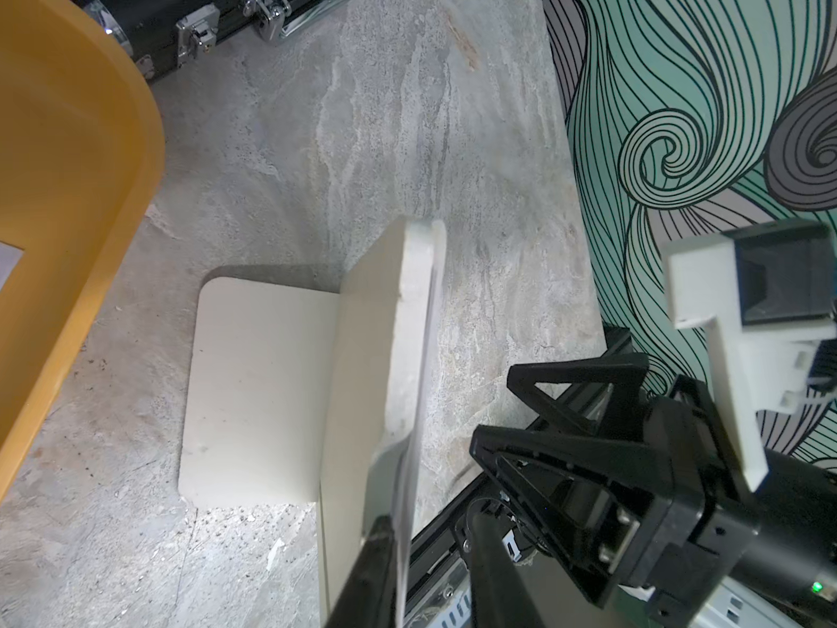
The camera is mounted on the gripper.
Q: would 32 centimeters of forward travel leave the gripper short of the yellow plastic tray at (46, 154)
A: no
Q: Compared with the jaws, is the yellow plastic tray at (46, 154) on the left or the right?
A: The yellow plastic tray at (46, 154)? left.
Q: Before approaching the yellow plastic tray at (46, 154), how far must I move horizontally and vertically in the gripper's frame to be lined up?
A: Go 21.2 centimeters to the left and 7.9 centimeters up.
